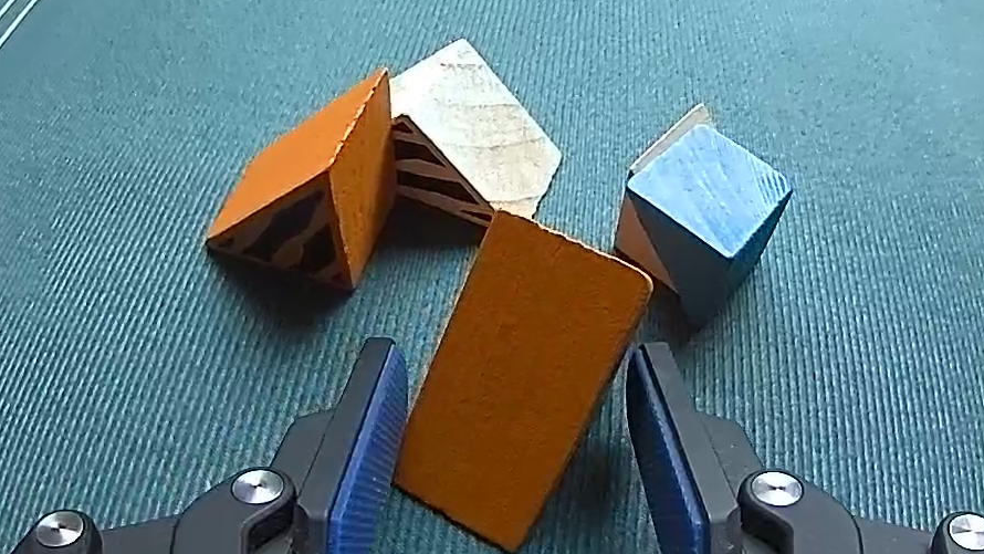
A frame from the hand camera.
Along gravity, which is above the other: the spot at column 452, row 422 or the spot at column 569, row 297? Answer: the spot at column 569, row 297
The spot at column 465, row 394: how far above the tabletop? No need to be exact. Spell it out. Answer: two centimetres
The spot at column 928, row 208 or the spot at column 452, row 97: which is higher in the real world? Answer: the spot at column 452, row 97
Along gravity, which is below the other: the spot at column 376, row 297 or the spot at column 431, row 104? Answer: the spot at column 376, row 297
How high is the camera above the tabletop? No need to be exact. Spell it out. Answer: thirteen centimetres
